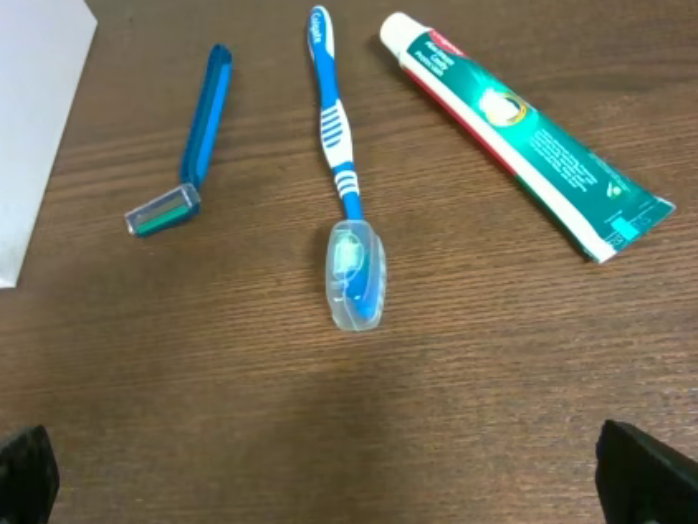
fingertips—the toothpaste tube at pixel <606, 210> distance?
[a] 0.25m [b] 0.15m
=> b
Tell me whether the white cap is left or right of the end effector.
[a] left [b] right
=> b
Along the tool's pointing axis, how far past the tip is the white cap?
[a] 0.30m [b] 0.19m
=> b
